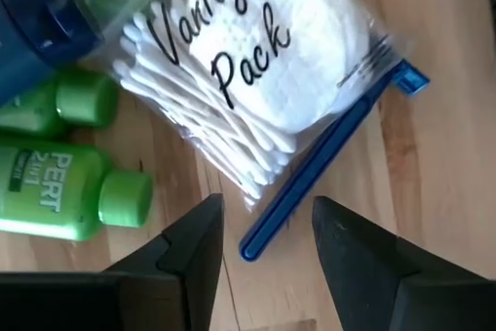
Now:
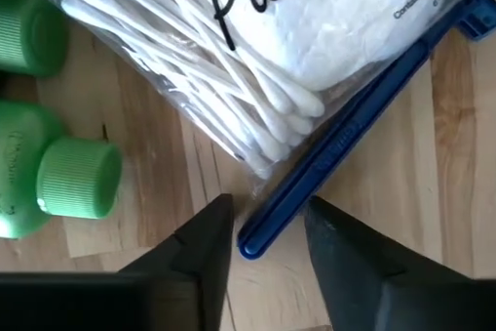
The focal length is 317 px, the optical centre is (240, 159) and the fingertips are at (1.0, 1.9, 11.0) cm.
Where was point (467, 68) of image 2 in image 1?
[406, 116]
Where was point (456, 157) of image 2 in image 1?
[405, 182]
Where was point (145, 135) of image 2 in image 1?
[170, 168]
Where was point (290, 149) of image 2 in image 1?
[274, 176]
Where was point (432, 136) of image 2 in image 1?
[385, 166]
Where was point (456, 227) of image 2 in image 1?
[410, 236]
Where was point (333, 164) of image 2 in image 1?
[308, 186]
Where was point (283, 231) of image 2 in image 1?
[273, 238]
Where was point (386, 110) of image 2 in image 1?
[344, 147]
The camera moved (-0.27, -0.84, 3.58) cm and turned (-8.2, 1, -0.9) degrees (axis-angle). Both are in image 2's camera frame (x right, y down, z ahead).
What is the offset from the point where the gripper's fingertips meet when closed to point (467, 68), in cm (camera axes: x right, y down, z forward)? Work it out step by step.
Match in image 1: (406, 116)
Lens distortion: small
With the camera's turn undone = (406, 116) rotated by (8.2, -1, 0.9) degrees = (405, 72)
Disparity in x = 405 − 467 = -62 px
Pixels from centre = 405 − 240 = 165 px
Depth = (focal length × move right − pixels from centre × move ahead) / disparity = (317 × (-0.27) − 165 × 3.58) / (-62) = (-85.59 − 590.7) / (-62) = -676.29 / (-62) = 10.9 cm
Right of the camera = (x − centre x) × depth / focal length = (467 − 240) × 10.9 / 317 = 7.8 cm
Down from the camera = (y − centre y) × depth / focal length = (68 − 159) × 10.9 / 317 = -3.1 cm
From the fingertips = (right, down, depth) − fingertips = (7.8, -3.1, 10.9) − (1.0, 1.9, 11.0) = (6.8, -5.0, -0.1) cm
Between the fingers? no
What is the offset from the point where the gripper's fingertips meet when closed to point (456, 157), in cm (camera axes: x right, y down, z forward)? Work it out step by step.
Match in image 1: (405, 182)
Lens distortion: small
With the camera's turn undone = (405, 182) rotated by (8.2, -1, 0.9) degrees = (398, 139)
Disparity in x = 398 − 456 = -58 px
Pixels from centre = 398 − 240 = 158 px
Depth = (focal length × move right − pixels from centre × move ahead) / disparity = (317 × (-0.27) − 158 × 3.58) / (-58) = (-85.59 − 565.64) / (-58) = -651.23 / (-58) = 11.2 cm
Right of the camera = (x − centre x) × depth / focal length = (456 − 240) × 11.2 / 317 = 7.6 cm
Down from the camera = (y − centre y) × depth / focal length = (157 − 159) × 11.2 / 317 = -0.1 cm
From the fingertips = (right, down, depth) − fingertips = (7.6, -0.1, 11.2) − (1.0, 1.9, 11.0) = (6.6, -2.0, 0.2) cm
Between the fingers? no
